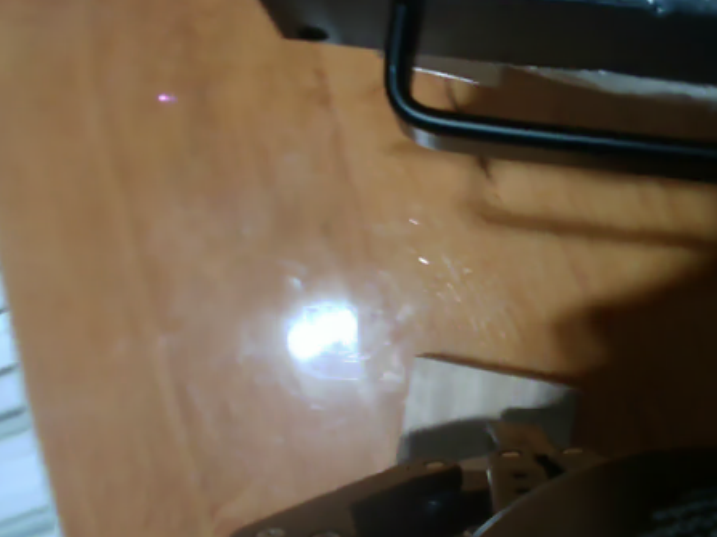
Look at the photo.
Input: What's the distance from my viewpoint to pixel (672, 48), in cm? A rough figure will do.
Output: 16 cm, roughly.
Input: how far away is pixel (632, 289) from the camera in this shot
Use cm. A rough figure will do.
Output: Depth: 31 cm.
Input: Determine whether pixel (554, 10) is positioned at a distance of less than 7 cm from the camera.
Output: No.
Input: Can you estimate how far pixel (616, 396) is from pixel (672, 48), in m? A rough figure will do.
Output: I'd say 0.18 m.
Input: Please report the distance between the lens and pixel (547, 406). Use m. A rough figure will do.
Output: The camera is 0.25 m from pixel (547, 406).
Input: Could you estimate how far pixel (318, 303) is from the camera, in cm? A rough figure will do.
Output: The depth is 32 cm.
